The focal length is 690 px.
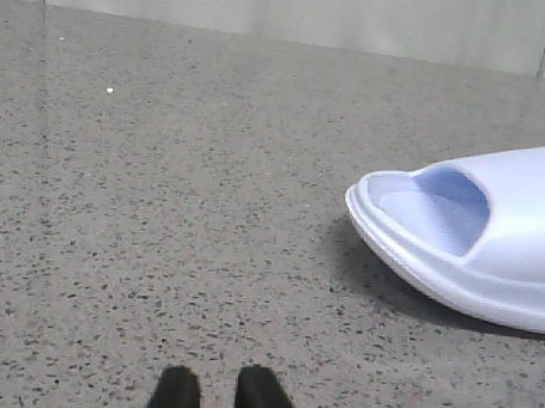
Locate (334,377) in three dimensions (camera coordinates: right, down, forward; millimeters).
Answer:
(20, 57, 230)

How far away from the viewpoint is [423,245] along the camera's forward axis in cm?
25.8

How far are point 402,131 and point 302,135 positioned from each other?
0.252ft

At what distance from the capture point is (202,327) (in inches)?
9.47

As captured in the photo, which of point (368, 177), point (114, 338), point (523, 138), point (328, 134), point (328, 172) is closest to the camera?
point (114, 338)

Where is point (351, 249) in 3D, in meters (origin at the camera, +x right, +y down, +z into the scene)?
(0.035, 0.020, 0.309)

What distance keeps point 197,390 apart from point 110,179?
0.238m

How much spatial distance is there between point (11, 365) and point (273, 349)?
8.6cm

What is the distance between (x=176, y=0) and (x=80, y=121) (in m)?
0.247

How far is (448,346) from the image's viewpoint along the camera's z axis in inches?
10.14

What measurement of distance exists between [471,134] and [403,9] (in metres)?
0.181

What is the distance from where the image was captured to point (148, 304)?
0.246 metres

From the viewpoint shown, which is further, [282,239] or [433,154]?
[433,154]

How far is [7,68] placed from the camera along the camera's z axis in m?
0.436

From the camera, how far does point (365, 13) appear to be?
24.08 inches

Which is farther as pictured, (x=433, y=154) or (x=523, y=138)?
(x=523, y=138)

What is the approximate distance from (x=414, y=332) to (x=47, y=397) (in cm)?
13.5

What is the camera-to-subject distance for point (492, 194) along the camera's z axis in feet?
0.908

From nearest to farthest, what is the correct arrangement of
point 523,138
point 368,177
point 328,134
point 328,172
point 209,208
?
point 368,177, point 209,208, point 328,172, point 328,134, point 523,138

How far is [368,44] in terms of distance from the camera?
2.048ft

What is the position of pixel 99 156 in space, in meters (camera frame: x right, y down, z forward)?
(-0.088, -0.024, 0.346)

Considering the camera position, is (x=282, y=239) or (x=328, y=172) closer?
(x=282, y=239)

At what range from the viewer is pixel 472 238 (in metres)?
0.273
